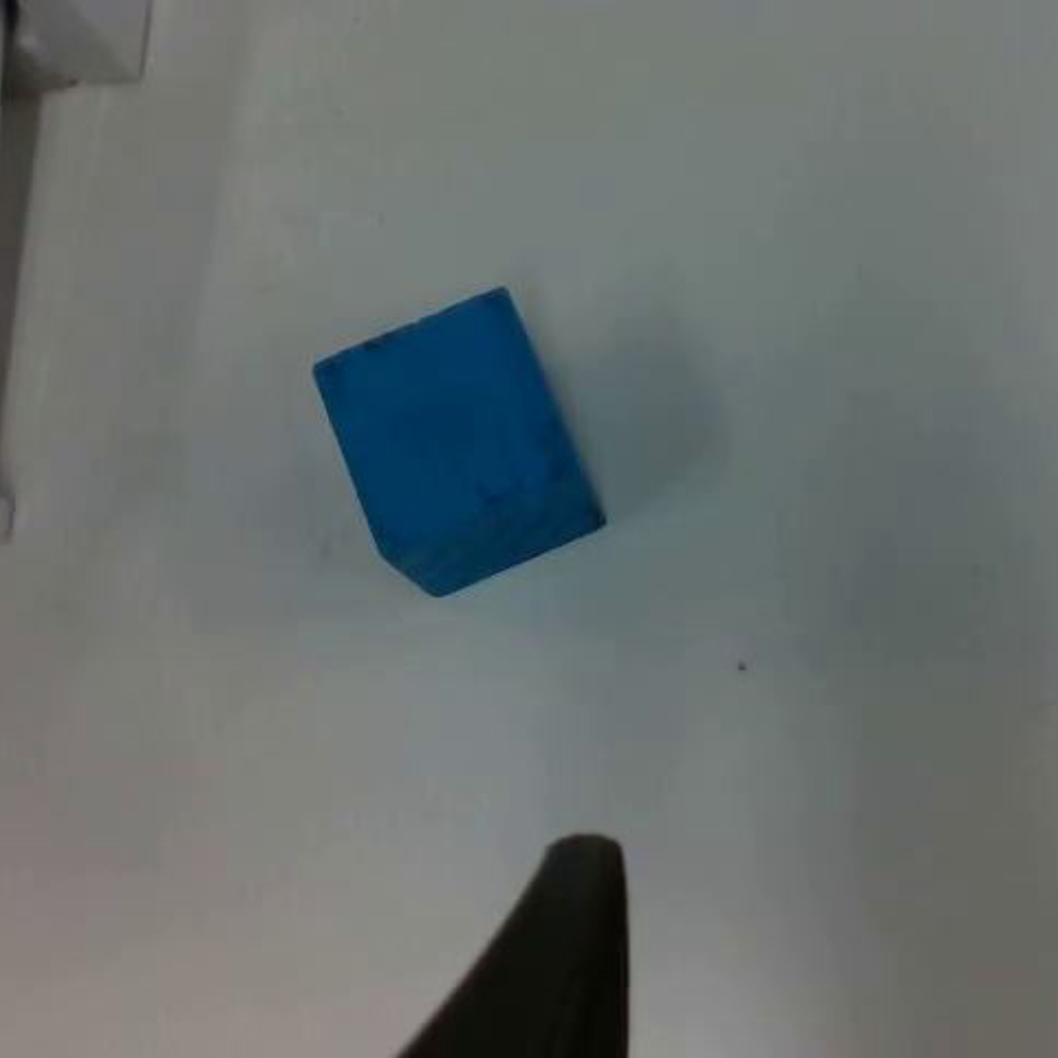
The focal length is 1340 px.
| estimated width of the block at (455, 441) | 5 cm |
